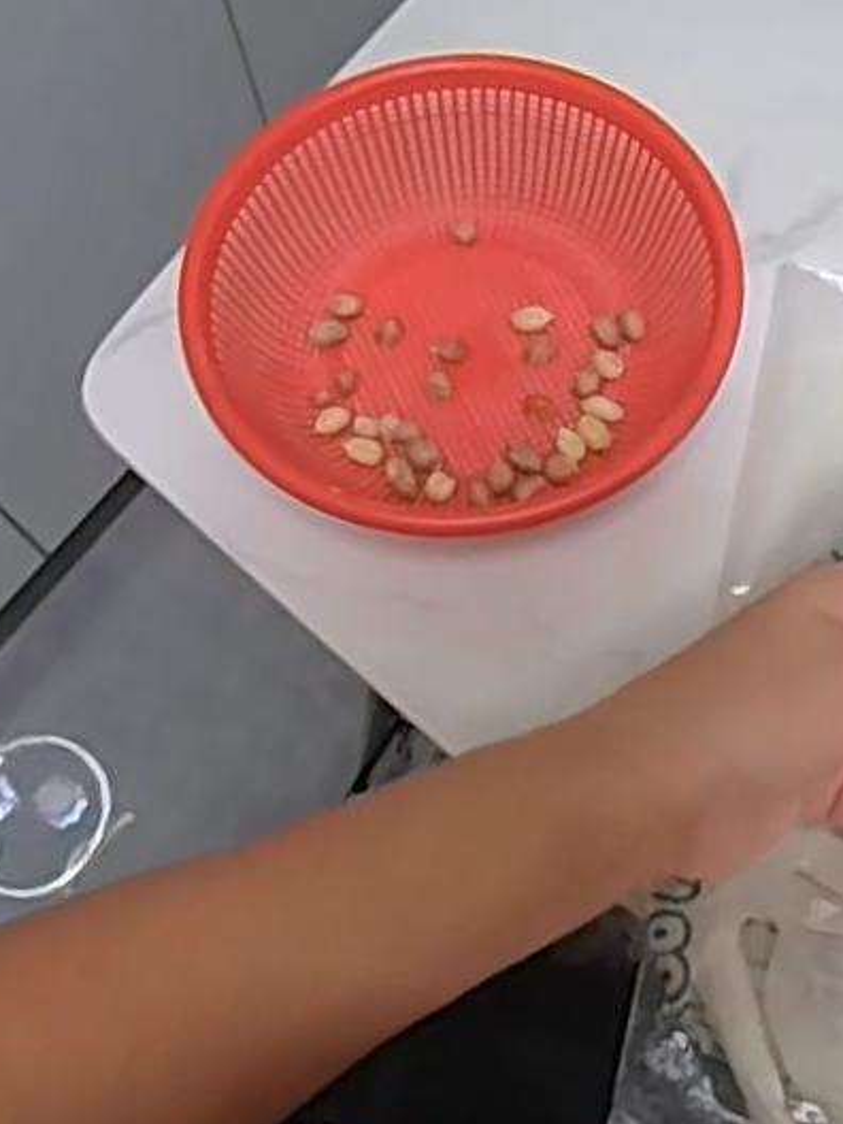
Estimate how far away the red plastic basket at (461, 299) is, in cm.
44.1
